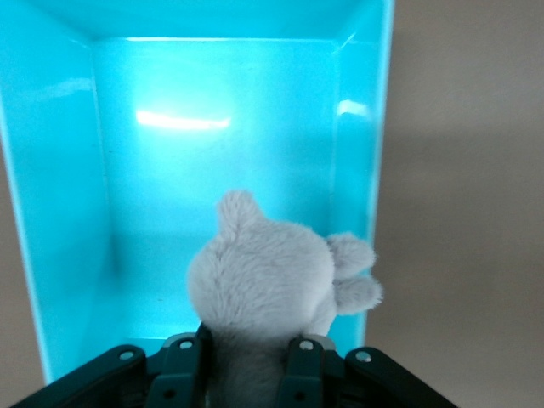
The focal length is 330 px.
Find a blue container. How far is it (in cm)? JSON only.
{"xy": [144, 108], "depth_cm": 29.8}
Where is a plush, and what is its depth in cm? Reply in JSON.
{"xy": [269, 282], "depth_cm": 12.8}
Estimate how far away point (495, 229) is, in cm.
32.8
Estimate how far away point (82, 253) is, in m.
0.29
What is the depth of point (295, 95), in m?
0.30
